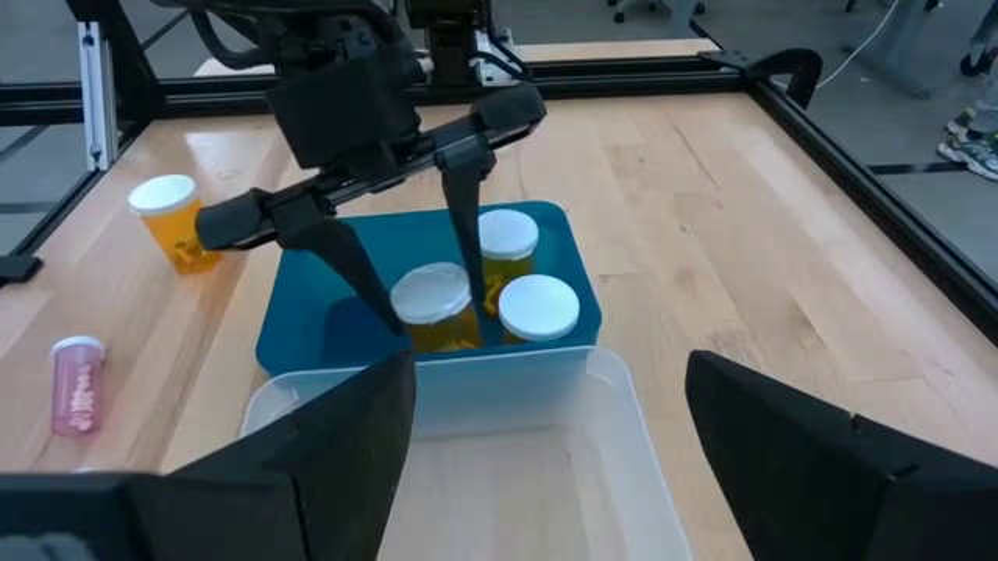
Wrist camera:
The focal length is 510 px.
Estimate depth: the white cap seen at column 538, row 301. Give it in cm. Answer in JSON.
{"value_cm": 28.0}

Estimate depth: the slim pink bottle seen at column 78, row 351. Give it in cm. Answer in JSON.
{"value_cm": 31.8}

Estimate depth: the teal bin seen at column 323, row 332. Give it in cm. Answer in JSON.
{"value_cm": 35.3}

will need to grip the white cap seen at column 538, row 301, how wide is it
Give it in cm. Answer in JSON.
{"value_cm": 4.4}

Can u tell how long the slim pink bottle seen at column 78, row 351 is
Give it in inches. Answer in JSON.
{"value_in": 2.5}

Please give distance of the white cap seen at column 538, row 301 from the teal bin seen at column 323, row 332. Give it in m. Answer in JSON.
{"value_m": 0.165}

